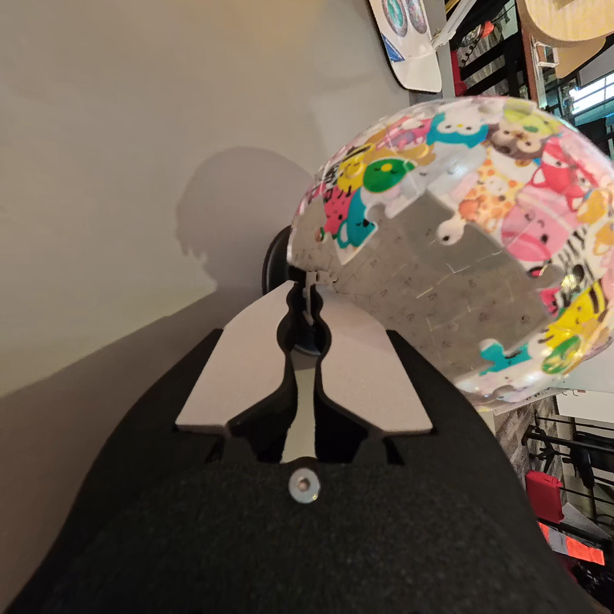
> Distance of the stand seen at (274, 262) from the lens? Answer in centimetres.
14.7 centimetres
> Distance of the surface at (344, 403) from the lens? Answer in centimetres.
6.8 centimetres
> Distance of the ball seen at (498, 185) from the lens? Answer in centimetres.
6.2 centimetres
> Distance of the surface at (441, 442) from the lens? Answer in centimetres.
6.0 centimetres
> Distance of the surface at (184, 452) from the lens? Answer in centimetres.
5.8 centimetres
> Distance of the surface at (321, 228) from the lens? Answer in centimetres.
8.7 centimetres
